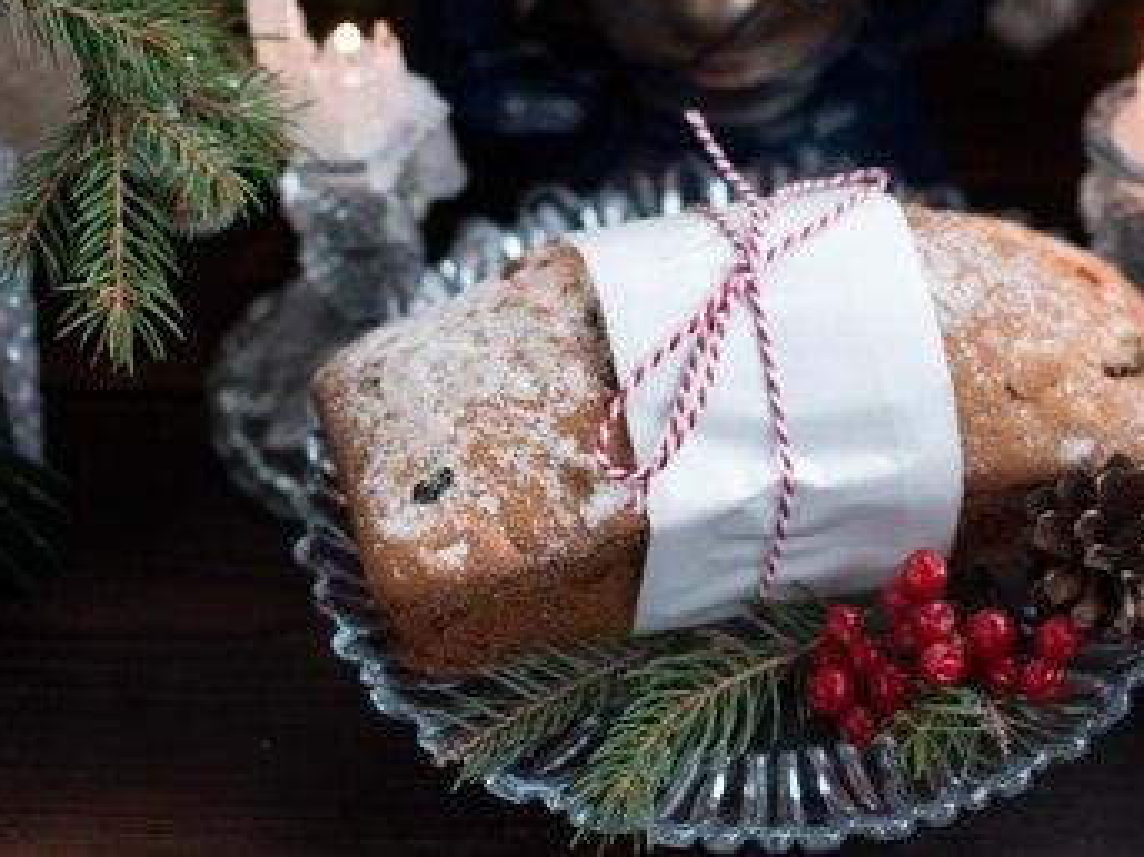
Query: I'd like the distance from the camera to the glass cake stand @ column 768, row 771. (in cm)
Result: approximately 106.2 cm
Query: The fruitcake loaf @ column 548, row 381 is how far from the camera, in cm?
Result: approximately 107.2 cm
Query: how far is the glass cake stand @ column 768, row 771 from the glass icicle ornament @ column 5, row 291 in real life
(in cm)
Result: approximately 26.7 cm
